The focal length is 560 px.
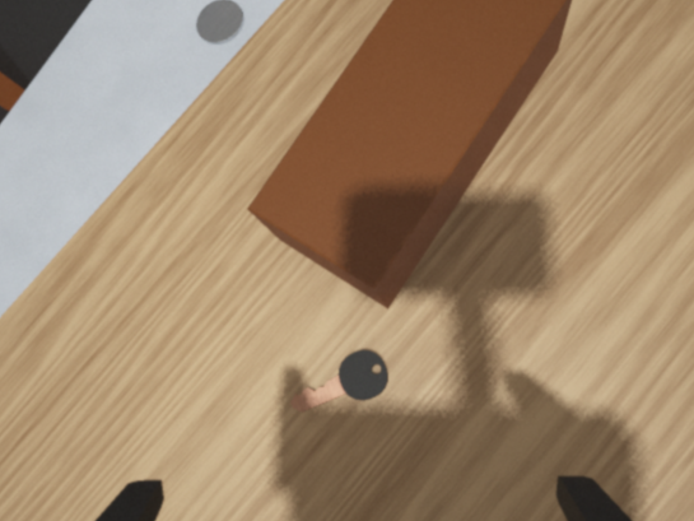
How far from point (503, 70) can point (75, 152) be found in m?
0.208

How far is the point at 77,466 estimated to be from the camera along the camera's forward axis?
240 mm

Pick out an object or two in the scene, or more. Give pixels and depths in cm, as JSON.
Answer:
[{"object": "key", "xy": [348, 381], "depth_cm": 22.4}, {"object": "box", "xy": [413, 121], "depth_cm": 20.5}, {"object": "coin", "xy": [219, 22], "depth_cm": 28.3}]

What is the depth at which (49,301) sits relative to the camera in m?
0.263

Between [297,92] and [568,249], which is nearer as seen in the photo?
[568,249]

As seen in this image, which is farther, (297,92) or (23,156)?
(23,156)

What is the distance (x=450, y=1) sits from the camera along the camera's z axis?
0.705 ft

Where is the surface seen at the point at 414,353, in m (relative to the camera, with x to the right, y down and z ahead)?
(0.027, 0.037, 0.226)

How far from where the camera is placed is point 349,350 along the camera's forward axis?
0.231 metres

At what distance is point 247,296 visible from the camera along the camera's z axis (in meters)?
0.245

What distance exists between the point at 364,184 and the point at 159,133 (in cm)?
12.7

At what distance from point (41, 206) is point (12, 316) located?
0.055 meters

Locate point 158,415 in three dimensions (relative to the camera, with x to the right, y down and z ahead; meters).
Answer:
(-0.081, 0.067, 0.239)

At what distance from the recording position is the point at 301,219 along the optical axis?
0.204 m

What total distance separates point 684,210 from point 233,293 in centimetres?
18.6

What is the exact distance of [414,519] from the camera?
0.210m

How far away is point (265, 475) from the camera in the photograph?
0.224 metres
